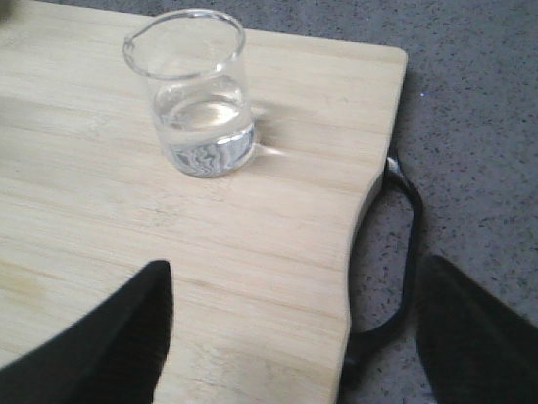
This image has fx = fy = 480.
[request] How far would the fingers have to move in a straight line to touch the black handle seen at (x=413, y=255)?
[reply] approx. 9.2 centimetres
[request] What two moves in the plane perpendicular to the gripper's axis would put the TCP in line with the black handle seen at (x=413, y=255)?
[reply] 4.6 centimetres right, 3.4 centimetres down
